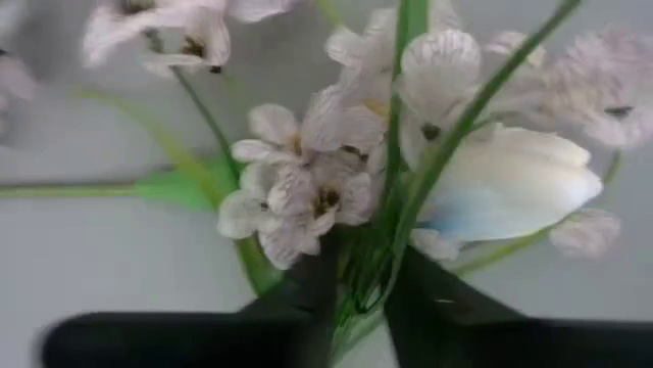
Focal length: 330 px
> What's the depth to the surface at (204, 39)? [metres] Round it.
0.09
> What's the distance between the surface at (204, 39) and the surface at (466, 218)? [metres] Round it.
0.09
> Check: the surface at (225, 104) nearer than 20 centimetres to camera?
Yes.
